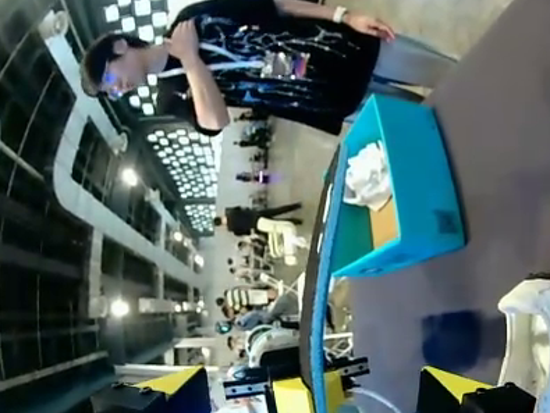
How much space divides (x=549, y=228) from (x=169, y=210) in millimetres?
7976

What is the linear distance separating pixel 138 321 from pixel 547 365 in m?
7.825

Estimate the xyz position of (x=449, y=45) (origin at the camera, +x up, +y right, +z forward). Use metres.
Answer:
(1.104, 1.025, 1.427)

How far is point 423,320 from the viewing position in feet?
1.715

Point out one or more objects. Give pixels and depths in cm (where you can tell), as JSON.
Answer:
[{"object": "teal shoebox", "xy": [407, 202], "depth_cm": 43.3}, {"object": "thin blue strip", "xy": [316, 341]}]

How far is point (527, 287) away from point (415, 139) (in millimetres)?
341

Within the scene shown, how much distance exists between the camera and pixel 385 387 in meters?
0.644

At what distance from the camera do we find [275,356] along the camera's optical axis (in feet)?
0.839

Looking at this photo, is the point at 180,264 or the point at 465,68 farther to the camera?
the point at 180,264

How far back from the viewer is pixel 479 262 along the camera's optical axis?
0.386m

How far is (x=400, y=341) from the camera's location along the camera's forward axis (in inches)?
23.66

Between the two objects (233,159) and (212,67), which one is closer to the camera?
(212,67)

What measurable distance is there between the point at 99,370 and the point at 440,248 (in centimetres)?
678.0

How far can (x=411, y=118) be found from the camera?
507 millimetres

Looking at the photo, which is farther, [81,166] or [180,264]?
[180,264]

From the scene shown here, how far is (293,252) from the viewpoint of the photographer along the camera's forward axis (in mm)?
2967

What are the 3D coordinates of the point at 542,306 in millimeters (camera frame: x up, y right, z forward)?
(-85, 263, 186)

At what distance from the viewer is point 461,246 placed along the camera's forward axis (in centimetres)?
43.3
